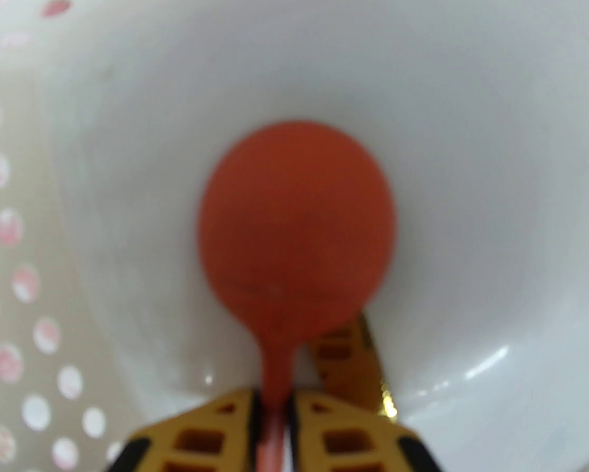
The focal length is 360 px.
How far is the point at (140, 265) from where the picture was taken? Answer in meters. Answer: Around 0.082 meters
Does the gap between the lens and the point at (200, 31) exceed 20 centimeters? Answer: No
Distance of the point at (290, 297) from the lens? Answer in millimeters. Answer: Around 69 millimeters
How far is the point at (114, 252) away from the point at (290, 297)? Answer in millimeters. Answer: Around 48 millimeters
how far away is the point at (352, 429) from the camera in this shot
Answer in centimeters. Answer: Around 6.9 centimeters
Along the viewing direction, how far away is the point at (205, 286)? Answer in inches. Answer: Around 3.2 inches
